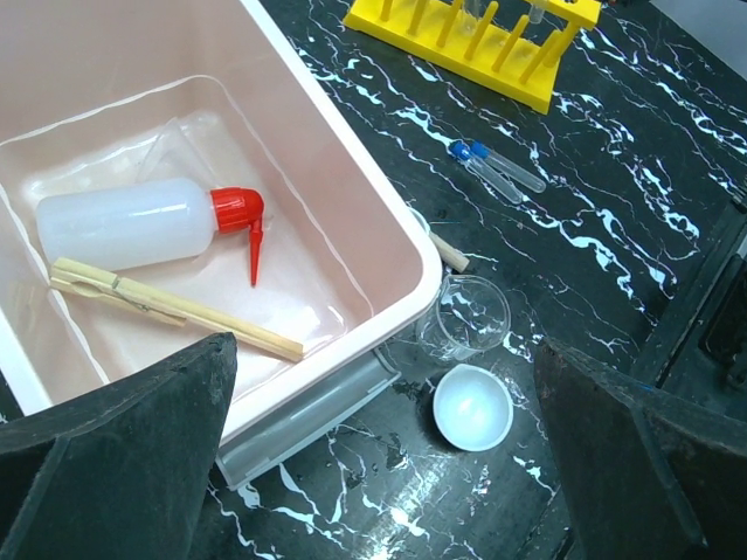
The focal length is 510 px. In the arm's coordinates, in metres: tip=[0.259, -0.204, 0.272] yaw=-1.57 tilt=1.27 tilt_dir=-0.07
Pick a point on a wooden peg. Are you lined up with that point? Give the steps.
Wooden peg: at (173, 309)
Going straight down, the gripper lands at: (326, 406)
Error right in the picture ≈ -0.099 m
Error up in the picture ≈ 0.074 m
Picture right, in the arm's axes = (cos(yaw), sin(yaw)) = (cos(-1.57), sin(-1.57)) = (0.001, -1.000)
Picture up, in the arm's axes = (-sin(yaw), cos(yaw)) = (1.000, 0.001)
Move = error right × picture right + error up × picture up = -0.099 × (0.001, -1.000) + 0.074 × (1.000, 0.001) = (0.074, 0.099) m
Goal = tip + move = (0.259, -0.204) + (0.074, 0.099) = (0.333, -0.105) m
Distance to move = √(0.074² + 0.099²) = 0.124 m
Lined up (within 0.02 m)? 0.124 ≥ 0.02, so no
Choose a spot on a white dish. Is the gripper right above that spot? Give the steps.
White dish: at (471, 407)
Going straight down, the gripper lands at: (326, 406)
Error right in the picture ≈ 0.128 m
Error up in the picture ≈ 0.020 m
Picture right, in the arm's axes = (cos(yaw), sin(yaw)) = (cos(-1.57), sin(-1.57)) = (0.001, -1.000)
Picture up, in the arm's axes = (-sin(yaw), cos(yaw)) = (1.000, 0.001)
Move = error right × picture right + error up × picture up = 0.128 × (0.001, -1.000) + 0.020 × (1.000, 0.001) = (0.020, -0.128) m
Goal = tip + move = (0.259, -0.204) + (0.020, -0.128) = (0.279, -0.332) m
Distance to move = √(0.020² + (-0.128)²) = 0.130 m
Lined up (within 0.02 m)? 0.130 ≥ 0.02, so no
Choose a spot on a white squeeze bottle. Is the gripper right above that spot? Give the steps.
White squeeze bottle: at (137, 222)
Going straight down, the gripper lands at: (326, 406)
Error right in the picture ≈ -0.130 m
Error up in the picture ≈ 0.130 m
Picture right, in the arm's axes = (cos(yaw), sin(yaw)) = (cos(-1.57), sin(-1.57)) = (0.001, -1.000)
Picture up, in the arm's axes = (-sin(yaw), cos(yaw)) = (1.000, 0.001)
Move = error right × picture right + error up × picture up = -0.130 × (0.001, -1.000) + 0.130 × (1.000, 0.001) = (0.130, 0.130) m
Goal = tip + move = (0.259, -0.204) + (0.130, 0.130) = (0.389, -0.074) m
Distance to move = √(0.130² + 0.130²) = 0.184 m
Lined up (within 0.02 m)? 0.184 ≥ 0.02, so no
